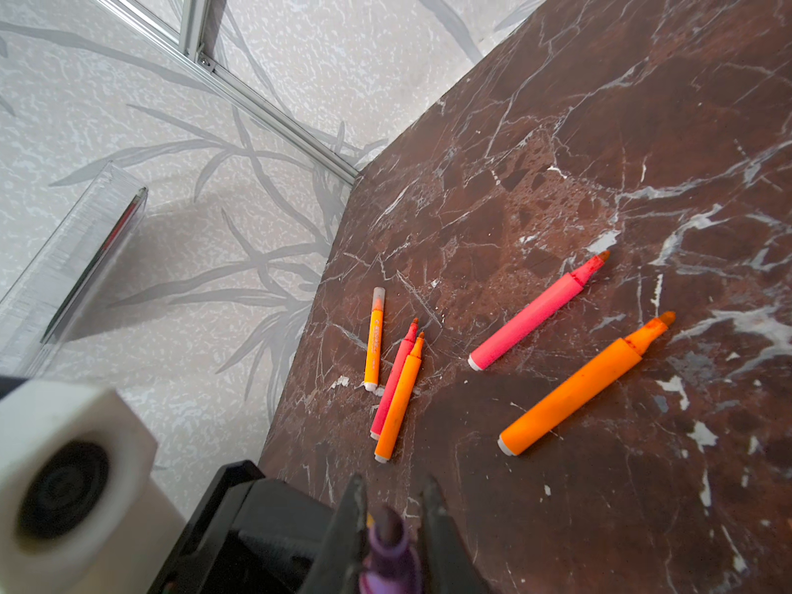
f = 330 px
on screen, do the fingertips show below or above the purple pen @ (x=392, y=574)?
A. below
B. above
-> B.
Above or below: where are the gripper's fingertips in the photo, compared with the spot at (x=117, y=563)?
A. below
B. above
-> B.
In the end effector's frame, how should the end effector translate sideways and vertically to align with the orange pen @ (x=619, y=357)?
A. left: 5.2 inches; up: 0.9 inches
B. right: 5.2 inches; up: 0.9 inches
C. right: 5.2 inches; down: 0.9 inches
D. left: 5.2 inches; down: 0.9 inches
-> C.
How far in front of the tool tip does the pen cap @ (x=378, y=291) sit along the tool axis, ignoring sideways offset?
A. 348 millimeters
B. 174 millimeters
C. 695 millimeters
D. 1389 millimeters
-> A.
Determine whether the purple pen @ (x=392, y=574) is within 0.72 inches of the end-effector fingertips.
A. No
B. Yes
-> A.
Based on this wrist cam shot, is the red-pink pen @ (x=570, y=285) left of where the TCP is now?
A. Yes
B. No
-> B.
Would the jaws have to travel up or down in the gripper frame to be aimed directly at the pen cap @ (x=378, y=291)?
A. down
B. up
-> A.
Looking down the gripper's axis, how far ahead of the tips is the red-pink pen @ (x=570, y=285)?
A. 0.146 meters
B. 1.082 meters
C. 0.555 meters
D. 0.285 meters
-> A.
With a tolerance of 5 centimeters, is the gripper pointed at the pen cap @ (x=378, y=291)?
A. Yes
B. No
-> B.
